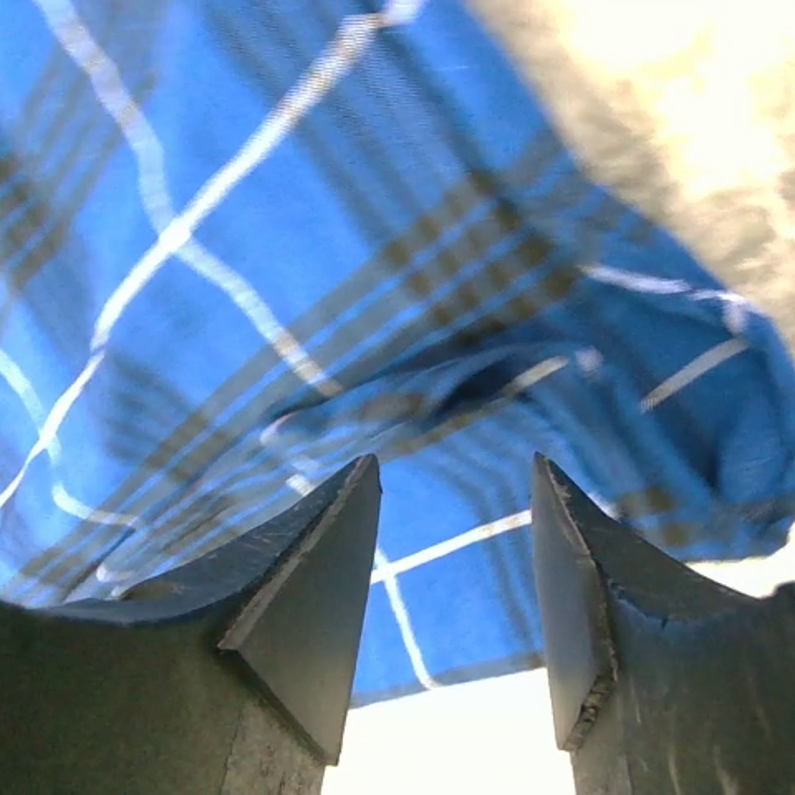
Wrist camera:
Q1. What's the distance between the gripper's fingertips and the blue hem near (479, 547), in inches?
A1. approx 2.1 in

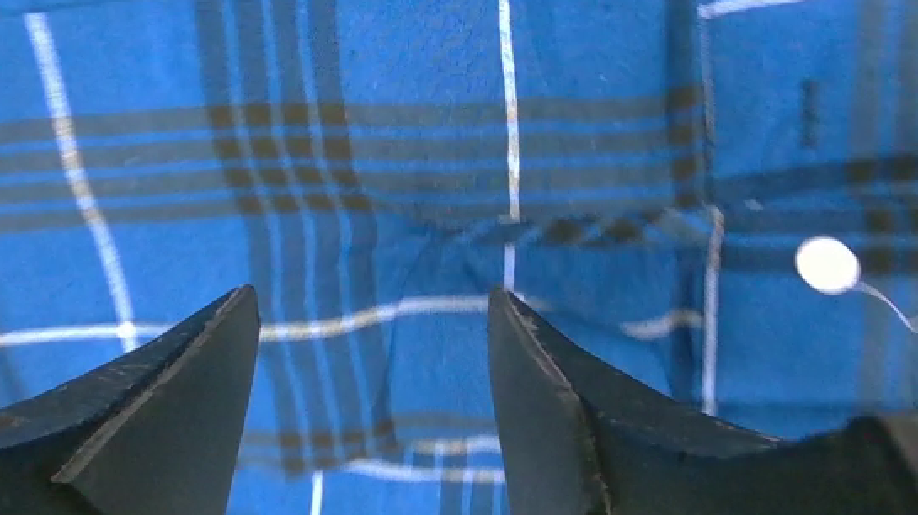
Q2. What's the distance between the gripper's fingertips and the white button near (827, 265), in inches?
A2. approx 4.7 in

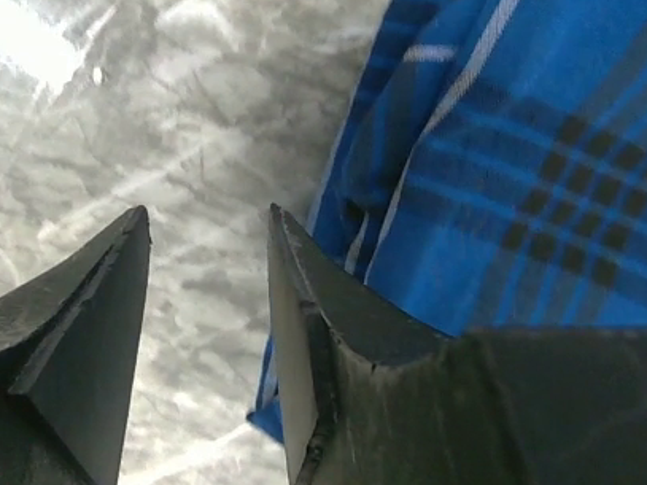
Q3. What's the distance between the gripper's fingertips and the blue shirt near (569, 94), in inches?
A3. approx 3.7 in

